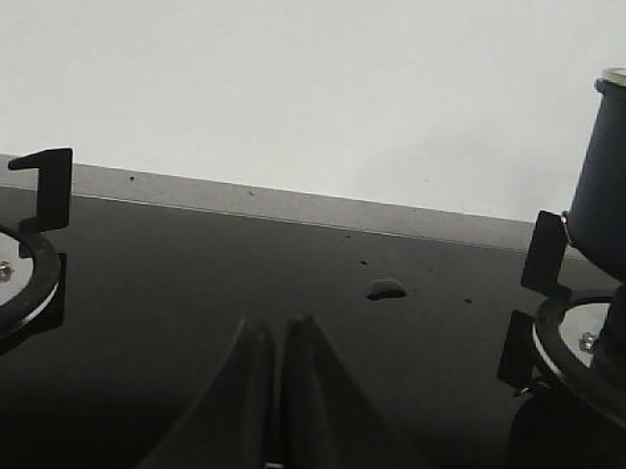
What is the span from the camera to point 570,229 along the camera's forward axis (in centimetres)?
34.6

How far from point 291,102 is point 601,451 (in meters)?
0.358

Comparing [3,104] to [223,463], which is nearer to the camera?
[223,463]

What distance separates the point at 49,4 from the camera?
50.8 cm

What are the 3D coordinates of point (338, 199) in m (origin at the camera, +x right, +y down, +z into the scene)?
(0.023, -0.031, 0.584)

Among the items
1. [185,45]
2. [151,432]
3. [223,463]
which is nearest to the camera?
[223,463]

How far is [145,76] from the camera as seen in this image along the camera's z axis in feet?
1.757

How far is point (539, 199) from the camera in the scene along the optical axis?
602mm

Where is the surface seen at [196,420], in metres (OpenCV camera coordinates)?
(-0.014, 0.022, 0.080)

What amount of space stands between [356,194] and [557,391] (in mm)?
290

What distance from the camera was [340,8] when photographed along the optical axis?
1.729 feet

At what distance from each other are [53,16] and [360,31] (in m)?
0.251

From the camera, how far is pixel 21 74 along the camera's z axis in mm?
528

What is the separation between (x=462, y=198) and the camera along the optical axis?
597 millimetres

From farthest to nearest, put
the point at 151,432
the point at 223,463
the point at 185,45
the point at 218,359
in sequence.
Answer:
the point at 185,45, the point at 218,359, the point at 151,432, the point at 223,463

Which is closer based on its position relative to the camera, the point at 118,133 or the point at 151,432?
the point at 151,432

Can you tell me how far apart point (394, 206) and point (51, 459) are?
1.317 ft

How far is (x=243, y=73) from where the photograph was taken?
0.541 meters

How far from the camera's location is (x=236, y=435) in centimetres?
7.7

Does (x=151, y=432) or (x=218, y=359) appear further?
(x=218, y=359)

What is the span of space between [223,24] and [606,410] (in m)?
0.388

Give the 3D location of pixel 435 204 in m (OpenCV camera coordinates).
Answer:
(0.111, -0.027, 0.598)

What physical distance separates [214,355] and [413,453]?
0.818ft
